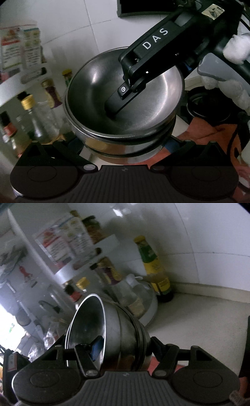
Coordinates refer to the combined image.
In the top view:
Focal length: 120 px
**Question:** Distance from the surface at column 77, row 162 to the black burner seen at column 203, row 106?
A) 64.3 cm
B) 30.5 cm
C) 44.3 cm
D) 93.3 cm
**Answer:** C

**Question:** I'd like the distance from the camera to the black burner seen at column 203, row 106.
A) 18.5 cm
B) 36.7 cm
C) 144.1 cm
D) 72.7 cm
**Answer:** B

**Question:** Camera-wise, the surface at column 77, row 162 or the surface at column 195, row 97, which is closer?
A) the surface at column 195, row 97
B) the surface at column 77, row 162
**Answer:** B

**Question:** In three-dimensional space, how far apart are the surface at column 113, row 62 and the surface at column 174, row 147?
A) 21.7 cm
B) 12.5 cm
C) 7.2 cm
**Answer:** B

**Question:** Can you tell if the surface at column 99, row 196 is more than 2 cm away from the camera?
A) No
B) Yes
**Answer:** B

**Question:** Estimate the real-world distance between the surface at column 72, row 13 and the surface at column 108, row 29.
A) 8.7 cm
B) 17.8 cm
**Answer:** B

